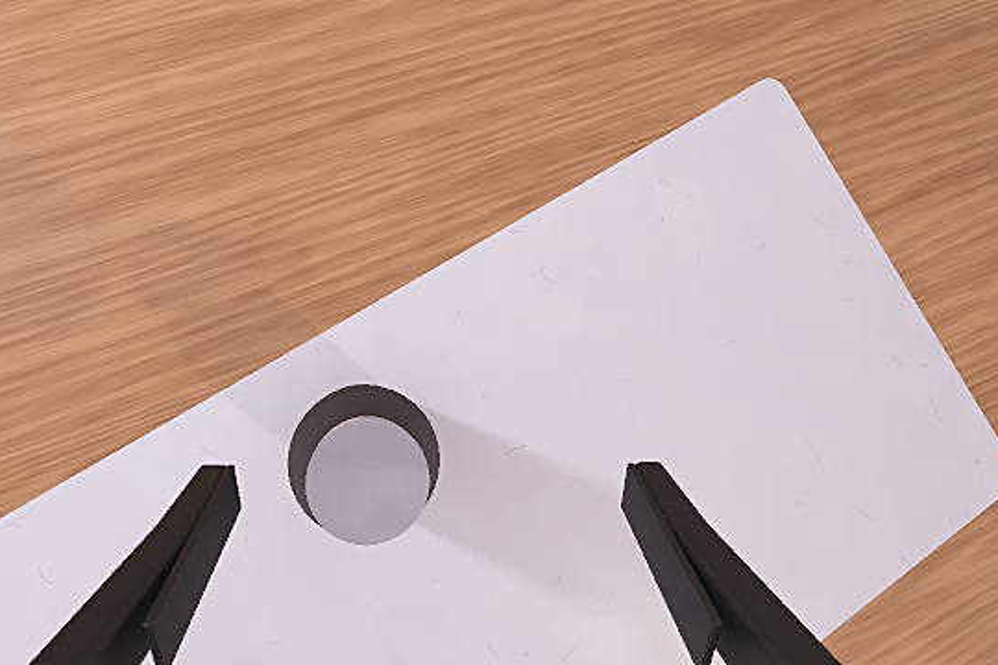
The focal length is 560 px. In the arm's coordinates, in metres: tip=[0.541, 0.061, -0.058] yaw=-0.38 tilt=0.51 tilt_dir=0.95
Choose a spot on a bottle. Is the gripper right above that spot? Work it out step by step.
Bottle: pixel (365, 464)
Going straight down, the gripper lands at: (427, 480)
Error right in the picture ≈ -0.016 m
Error up in the picture ≈ 0.004 m
Picture right, in the arm's axes = (cos(yaw), sin(yaw)) = (cos(-0.38), sin(-0.38)) = (0.929, -0.371)
Picture up, in the arm's axes = (-sin(yaw), cos(yaw)) = (0.371, 0.929)
Move = error right × picture right + error up × picture up = -0.016 × (0.929, -0.371) + 0.004 × (0.371, 0.929) = (-0.013, 0.010) m
Target = tip + move = (0.541, 0.061) + (-0.013, 0.010) = (0.528, 0.071) m
Length of the move = √((-0.013)² + 0.010²) = 0.016 m
Lined up (within 0.02 m)? 0.016 < 0.02, so yes
